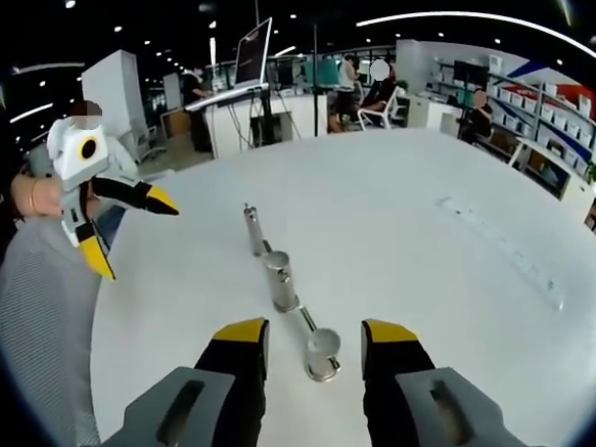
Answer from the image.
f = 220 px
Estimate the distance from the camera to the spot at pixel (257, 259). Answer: 0.256 m.
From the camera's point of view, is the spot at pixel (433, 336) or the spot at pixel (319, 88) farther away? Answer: The spot at pixel (319, 88).
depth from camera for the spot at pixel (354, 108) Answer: 2.111 m.
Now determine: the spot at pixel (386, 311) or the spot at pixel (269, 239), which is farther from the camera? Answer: The spot at pixel (269, 239).
